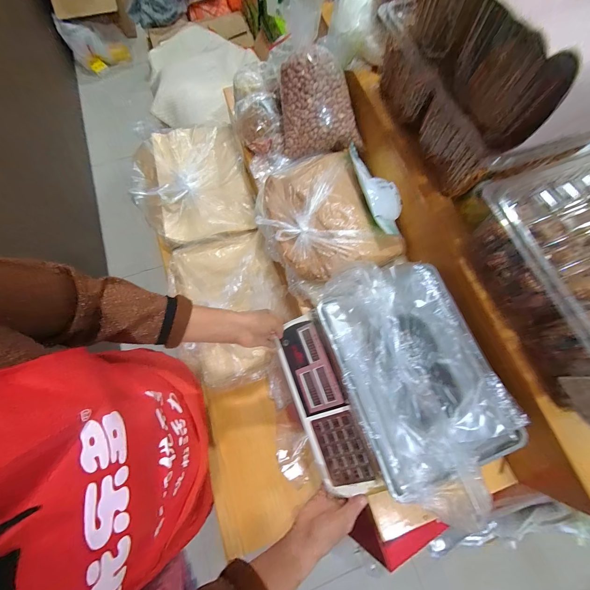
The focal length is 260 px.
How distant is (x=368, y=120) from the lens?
2.140 ft

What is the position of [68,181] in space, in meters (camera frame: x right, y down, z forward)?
(-1.070, -0.536, 1.235)

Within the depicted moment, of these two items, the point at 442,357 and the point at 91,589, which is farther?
the point at 442,357

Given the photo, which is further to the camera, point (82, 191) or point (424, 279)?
point (82, 191)

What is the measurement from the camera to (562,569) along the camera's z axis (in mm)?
1127

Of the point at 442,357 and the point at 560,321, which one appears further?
the point at 442,357

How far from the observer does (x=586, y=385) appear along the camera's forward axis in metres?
0.359

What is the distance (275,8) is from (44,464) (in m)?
1.795

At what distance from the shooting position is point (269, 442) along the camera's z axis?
0.661m

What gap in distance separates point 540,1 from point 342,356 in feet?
1.722

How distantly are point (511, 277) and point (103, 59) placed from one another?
8.737 feet

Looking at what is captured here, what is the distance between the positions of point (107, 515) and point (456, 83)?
0.714 m

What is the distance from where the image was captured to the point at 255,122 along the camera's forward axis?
69.4 cm

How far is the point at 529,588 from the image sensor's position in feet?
3.743

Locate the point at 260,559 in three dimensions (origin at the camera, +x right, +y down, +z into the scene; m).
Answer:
(-0.048, 0.366, 0.362)

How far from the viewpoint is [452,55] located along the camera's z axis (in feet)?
1.414

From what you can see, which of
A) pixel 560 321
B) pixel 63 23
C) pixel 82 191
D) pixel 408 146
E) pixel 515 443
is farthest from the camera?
pixel 63 23

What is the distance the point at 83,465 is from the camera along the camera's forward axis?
0.668 feet

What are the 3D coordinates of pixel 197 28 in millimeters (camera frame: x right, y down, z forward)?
(-517, -1420, 1393)

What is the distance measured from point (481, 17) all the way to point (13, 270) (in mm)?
665

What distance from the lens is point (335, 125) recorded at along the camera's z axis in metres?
0.611

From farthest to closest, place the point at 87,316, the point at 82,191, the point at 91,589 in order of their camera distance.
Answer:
the point at 82,191 → the point at 87,316 → the point at 91,589

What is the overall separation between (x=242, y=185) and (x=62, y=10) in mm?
2167
